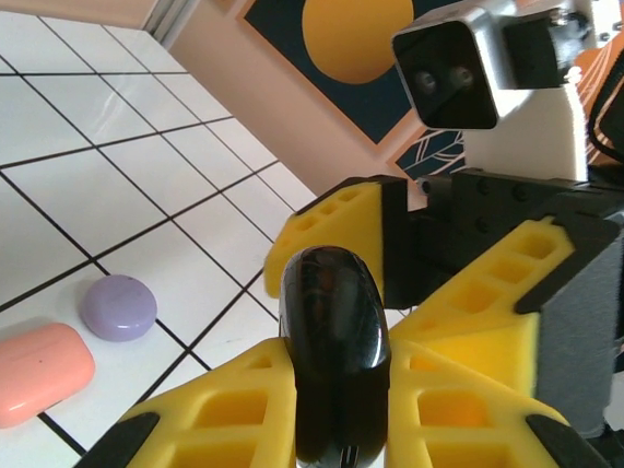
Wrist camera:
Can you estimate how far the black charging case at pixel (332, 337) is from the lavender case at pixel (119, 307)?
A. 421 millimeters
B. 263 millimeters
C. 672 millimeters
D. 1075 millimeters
B
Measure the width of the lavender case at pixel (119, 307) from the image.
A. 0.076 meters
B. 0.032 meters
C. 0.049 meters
C
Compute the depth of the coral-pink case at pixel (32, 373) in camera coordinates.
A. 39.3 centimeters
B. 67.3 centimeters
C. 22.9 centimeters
C
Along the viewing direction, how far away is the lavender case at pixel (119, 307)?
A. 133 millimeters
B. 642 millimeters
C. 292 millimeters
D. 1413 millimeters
C
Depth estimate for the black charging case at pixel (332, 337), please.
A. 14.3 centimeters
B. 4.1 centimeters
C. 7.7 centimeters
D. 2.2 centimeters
C
